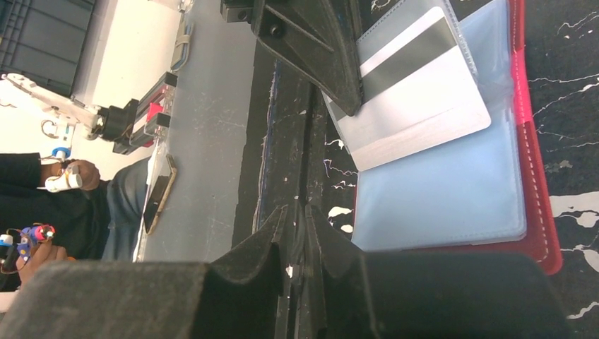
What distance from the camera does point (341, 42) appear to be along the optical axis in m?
0.158

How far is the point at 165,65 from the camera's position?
2048 millimetres

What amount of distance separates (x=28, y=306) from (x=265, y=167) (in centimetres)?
34.0

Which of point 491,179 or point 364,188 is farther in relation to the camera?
point 364,188

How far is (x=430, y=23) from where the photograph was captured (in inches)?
4.97

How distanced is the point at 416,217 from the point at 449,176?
0.024m

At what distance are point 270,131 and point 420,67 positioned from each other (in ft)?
0.860

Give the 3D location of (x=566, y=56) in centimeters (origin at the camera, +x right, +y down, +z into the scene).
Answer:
(14.7, -6.4, 16.7)

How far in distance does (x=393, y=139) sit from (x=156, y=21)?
95.40 inches

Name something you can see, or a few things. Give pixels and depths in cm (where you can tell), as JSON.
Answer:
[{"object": "pale credit card", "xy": [417, 92], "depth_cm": 14.1}, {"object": "dark-red card holder", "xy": [540, 212]}]

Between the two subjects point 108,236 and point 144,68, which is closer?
point 108,236

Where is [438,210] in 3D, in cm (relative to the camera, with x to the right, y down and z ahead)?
(6.3, 1.7, 13.8)

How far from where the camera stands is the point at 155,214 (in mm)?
638

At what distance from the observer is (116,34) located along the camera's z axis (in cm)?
202.9

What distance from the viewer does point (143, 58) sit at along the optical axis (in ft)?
6.640

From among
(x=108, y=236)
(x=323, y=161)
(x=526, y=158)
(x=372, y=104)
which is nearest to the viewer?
(x=526, y=158)

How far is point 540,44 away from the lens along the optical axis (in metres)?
0.178

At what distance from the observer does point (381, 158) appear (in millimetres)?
171
